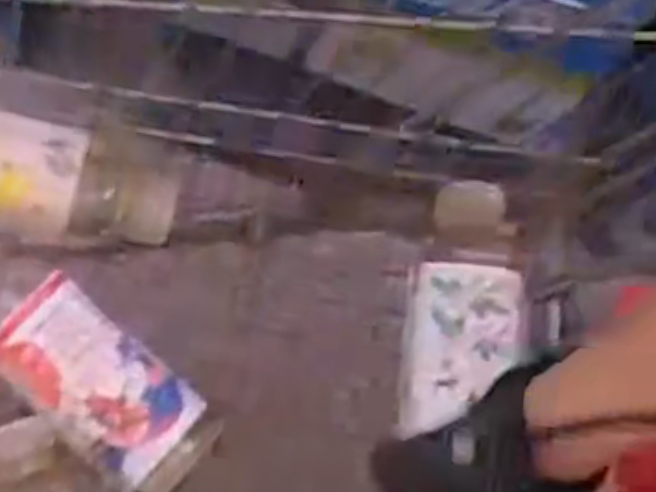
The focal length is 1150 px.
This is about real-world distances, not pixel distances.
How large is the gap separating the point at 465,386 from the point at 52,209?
249 mm

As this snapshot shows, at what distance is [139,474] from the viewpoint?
0.591 m

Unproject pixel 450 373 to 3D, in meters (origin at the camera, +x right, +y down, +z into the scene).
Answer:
(0.065, 0.070, 0.661)

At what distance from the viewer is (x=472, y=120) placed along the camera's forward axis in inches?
27.46

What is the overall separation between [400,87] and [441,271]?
110 mm

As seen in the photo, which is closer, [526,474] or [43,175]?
[526,474]

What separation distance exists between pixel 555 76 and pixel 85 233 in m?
0.277

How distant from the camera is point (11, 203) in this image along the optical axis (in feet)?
2.066

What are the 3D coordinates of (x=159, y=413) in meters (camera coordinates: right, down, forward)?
(-0.090, 0.089, 0.604)

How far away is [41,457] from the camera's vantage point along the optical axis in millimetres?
594

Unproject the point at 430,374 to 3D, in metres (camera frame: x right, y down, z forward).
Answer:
(0.054, 0.072, 0.664)

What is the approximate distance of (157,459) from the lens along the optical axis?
0.595 m

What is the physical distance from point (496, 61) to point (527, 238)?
5.34 inches

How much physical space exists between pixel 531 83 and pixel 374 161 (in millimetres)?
105

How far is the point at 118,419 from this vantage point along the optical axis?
0.596 m

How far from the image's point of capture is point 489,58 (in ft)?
2.181

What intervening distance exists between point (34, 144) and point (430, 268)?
236 millimetres

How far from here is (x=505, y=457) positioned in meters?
0.473

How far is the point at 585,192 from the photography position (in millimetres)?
727
